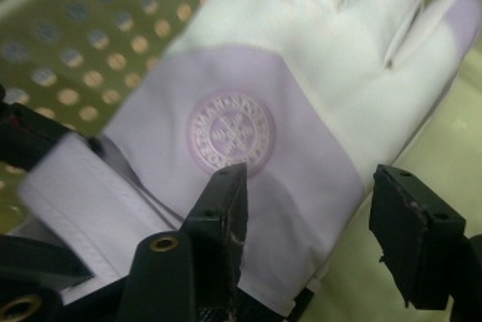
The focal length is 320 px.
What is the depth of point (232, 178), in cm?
8.3
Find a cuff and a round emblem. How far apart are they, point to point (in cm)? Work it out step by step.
Cuff: pixel (78, 199), depth ≈ 10.3 cm
Round emblem: pixel (234, 133), depth ≈ 10.7 cm
Difference in the image plane ≈ 5.4 cm
Depth difference = 10.7 - 10.3 = 0.4 cm
Straight-line distance = sqrt(difference in the image plane^2 + depth difference^2) = sqrt(5.4^2 + 0.4^2) = 5.4 cm
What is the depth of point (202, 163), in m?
0.105
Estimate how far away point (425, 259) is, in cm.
7.0
